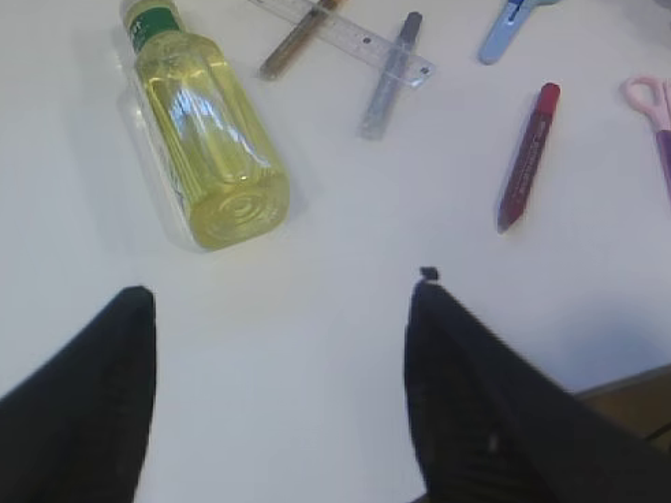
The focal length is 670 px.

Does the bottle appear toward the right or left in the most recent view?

Left

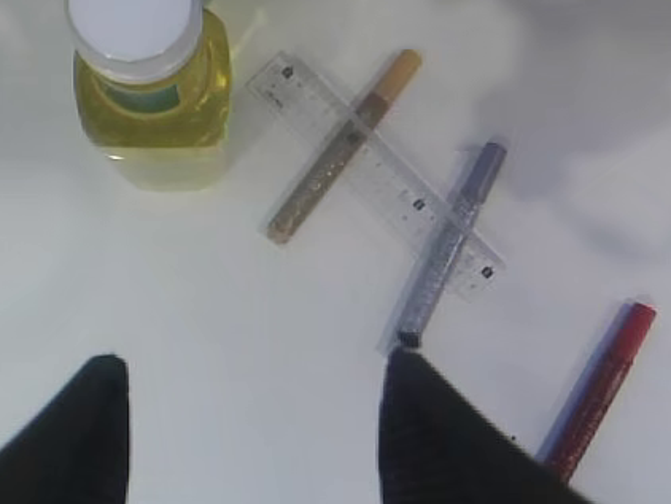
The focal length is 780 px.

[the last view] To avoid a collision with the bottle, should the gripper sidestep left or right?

Right

